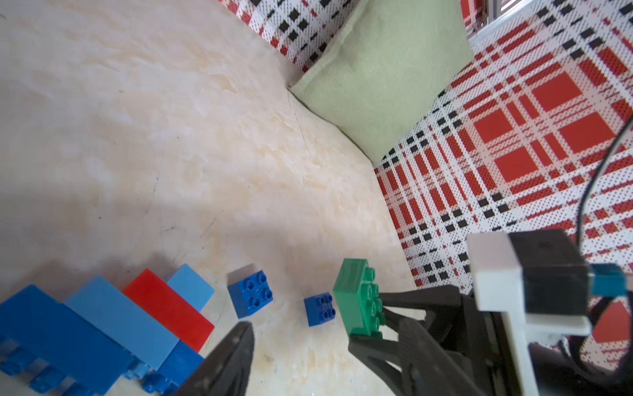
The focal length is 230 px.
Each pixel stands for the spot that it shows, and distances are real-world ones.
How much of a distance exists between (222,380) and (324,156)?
0.462 meters

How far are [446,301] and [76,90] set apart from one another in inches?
13.49

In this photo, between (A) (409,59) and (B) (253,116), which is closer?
(B) (253,116)

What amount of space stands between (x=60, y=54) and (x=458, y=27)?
2.247 feet

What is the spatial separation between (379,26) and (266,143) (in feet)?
1.005

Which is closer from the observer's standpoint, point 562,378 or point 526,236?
point 526,236

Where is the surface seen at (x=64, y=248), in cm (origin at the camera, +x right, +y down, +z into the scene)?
(-16.5, 3.1, 16.1)

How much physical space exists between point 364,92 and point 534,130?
454 mm

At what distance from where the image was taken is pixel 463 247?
0.641 meters

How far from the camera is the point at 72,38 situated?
21.8 centimetres

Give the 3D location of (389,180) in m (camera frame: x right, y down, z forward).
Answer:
(0.249, -0.056, 0.785)

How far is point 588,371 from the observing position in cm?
14.7

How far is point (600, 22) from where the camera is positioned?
20.52 inches

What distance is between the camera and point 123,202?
0.196 meters

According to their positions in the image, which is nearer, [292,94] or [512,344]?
[512,344]

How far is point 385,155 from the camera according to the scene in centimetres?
80.4

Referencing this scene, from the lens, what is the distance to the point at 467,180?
652 mm

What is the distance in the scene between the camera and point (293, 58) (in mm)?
614

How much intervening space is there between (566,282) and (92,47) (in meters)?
0.382

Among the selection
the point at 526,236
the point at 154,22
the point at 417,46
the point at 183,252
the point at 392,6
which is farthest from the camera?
the point at 417,46

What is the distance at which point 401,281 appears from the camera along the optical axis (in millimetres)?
561

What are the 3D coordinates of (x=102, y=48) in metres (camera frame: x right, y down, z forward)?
(-0.205, -0.135, 0.235)

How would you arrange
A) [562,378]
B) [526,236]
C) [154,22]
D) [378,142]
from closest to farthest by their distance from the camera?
[526,236] → [562,378] → [154,22] → [378,142]
